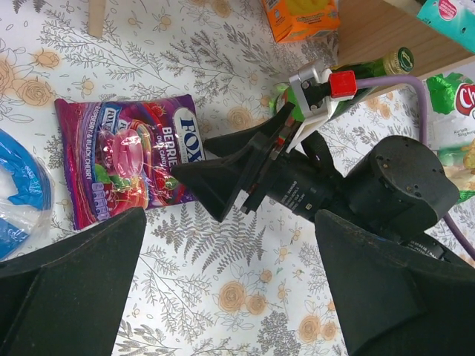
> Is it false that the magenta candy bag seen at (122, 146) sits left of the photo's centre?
No.
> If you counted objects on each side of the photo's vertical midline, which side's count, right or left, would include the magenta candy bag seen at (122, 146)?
Left.
